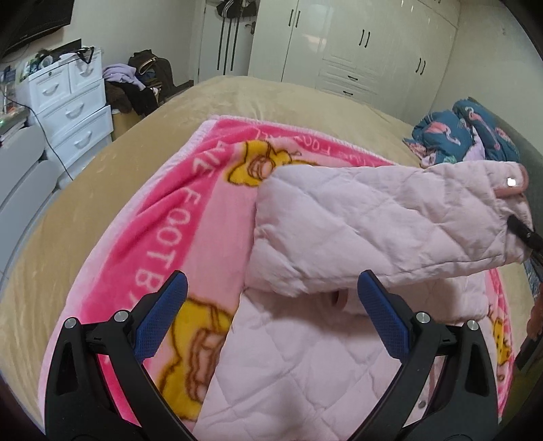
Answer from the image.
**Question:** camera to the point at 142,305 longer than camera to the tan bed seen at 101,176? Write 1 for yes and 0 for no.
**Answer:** 0

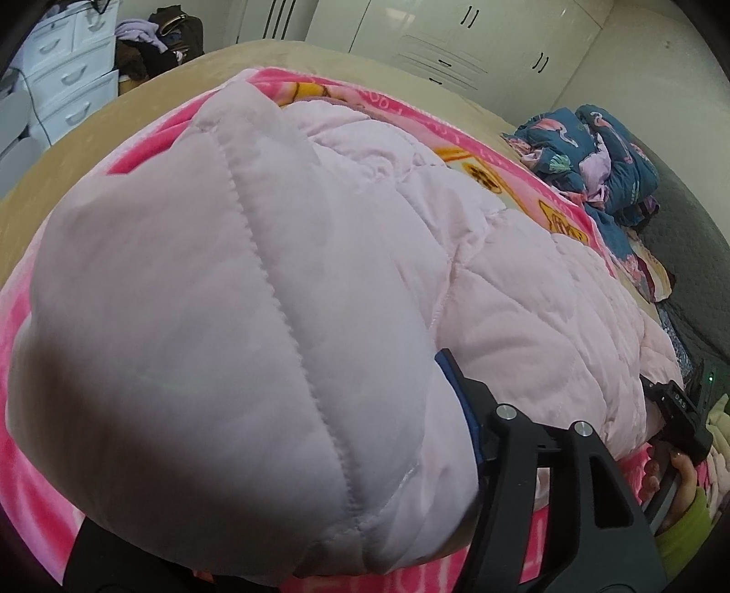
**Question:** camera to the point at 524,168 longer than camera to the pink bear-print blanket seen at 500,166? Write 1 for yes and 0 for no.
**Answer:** 1

